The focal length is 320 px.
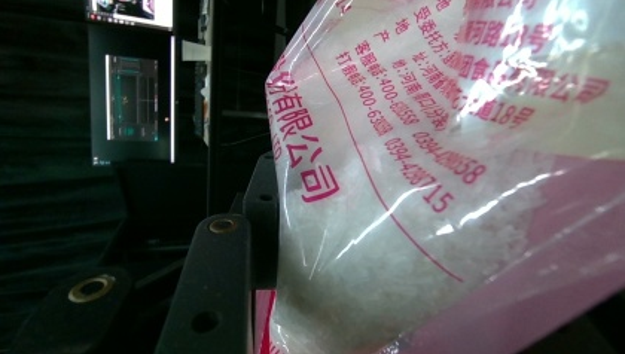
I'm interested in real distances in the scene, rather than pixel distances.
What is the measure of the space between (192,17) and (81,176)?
1146 millimetres

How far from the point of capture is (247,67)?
166.9 cm

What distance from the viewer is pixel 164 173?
1.71m

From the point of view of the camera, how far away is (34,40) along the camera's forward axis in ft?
5.58

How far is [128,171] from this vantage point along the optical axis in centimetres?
167.3

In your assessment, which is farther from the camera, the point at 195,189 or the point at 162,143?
the point at 195,189

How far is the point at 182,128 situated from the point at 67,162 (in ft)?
2.63

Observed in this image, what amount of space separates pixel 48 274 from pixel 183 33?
1655 millimetres

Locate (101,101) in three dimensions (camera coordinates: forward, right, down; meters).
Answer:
(1.521, -1.003, -0.358)

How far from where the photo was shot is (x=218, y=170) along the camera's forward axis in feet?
3.82

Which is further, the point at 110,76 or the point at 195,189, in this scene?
the point at 195,189

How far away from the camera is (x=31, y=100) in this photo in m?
1.75

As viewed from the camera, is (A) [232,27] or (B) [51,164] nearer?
(A) [232,27]

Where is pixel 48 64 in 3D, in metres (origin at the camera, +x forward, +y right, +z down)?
(1.735, -1.437, -0.611)

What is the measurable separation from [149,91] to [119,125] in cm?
22.4

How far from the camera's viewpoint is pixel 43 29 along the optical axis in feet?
5.58

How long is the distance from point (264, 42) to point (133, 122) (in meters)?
0.78

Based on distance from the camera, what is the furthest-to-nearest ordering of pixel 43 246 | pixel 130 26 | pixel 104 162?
pixel 43 246, pixel 104 162, pixel 130 26

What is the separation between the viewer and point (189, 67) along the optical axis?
5.163 ft

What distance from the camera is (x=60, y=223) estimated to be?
1906 mm

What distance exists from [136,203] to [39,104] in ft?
2.54

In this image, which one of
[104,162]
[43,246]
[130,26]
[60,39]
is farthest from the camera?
[43,246]

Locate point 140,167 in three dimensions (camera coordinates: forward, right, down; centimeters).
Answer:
(167.3, -89.7, -5.0)
